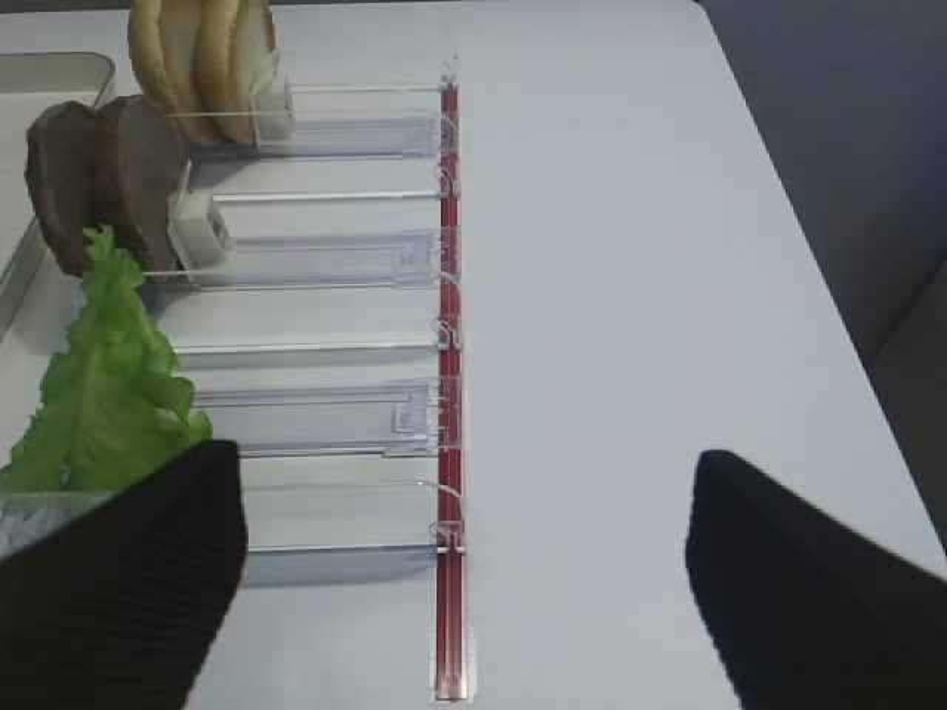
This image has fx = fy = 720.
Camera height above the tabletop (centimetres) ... 29
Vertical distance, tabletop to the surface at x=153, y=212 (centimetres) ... 6
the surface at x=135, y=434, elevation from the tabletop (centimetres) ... 5
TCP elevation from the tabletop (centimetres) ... 18
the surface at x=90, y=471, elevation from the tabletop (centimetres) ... 3
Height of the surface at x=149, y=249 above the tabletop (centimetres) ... 5
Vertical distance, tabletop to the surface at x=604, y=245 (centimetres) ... 0
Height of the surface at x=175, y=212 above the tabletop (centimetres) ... 5
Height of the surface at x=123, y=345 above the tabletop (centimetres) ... 8
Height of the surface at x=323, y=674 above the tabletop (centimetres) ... 0
